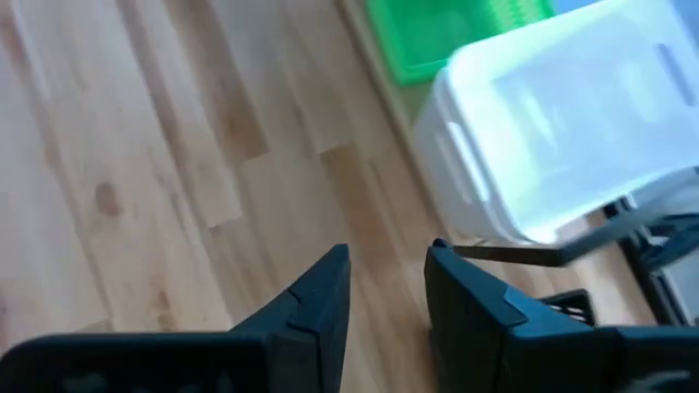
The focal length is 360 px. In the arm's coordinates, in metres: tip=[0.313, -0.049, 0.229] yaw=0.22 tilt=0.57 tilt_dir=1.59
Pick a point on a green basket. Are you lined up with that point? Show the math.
Green basket: pixel (426, 27)
Where the gripper would land: (336, 265)
Gap right in the image ≈ 0.090 m
Gap up in the image ≈ 0.253 m
Image right, in the arm's axes = (cos(yaw), sin(yaw)) = (cos(0.22), sin(0.22)) = (0.976, 0.218)
Image up, in the arm's axes = (-sin(yaw), cos(yaw)) = (-0.218, 0.976)
Move = gap right * image right + gap up * image up = 0.090 * (0.976, 0.218) + 0.253 * (-0.218, 0.976) = (0.033, 0.267) m
Goal = tip + move = (0.313, -0.049) + (0.033, 0.267) = (0.346, 0.218) m
Length of the move = sqrt(0.033^2 + 0.267^2) = 0.269 m
Lined up (within 0.02 m)? 0.269 >= 0.02, so no
